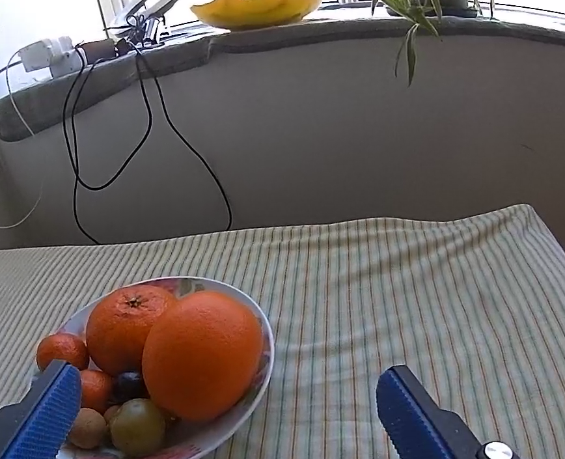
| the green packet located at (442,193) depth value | no green packet in this image |
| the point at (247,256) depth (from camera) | 38.9 cm |
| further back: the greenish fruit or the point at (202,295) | the point at (202,295) |
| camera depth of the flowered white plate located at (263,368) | 23.1 cm |
